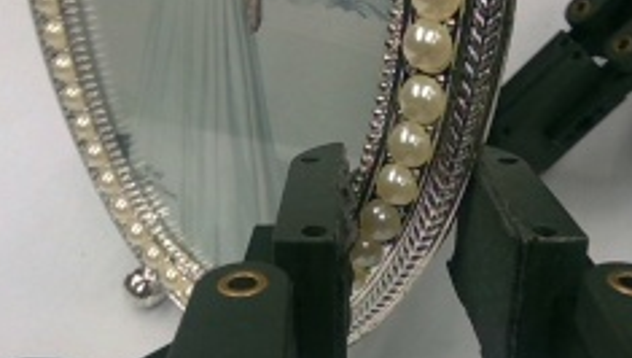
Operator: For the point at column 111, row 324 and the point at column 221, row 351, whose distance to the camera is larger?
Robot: The point at column 111, row 324
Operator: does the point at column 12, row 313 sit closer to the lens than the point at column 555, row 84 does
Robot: No
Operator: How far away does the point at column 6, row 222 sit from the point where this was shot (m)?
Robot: Around 0.216 metres
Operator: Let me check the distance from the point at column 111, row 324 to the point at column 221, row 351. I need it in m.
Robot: Around 0.125 metres
